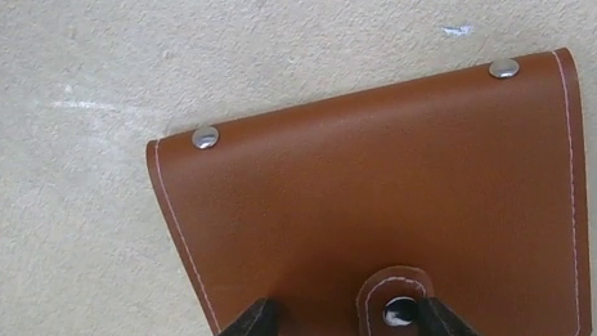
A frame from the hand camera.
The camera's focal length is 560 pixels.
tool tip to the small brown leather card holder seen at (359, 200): 3 centimetres
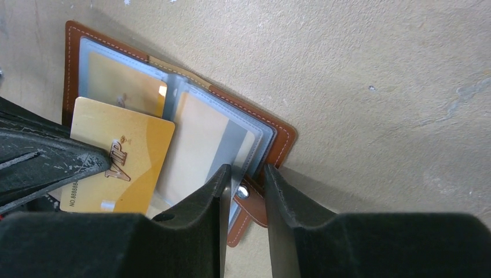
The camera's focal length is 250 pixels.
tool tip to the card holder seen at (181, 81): 7 centimetres
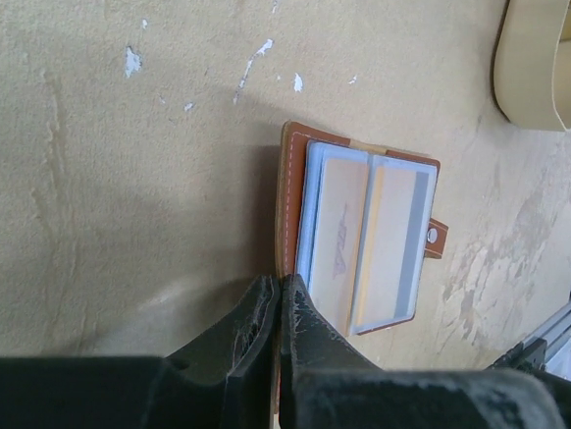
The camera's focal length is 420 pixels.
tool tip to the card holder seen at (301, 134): 5 centimetres
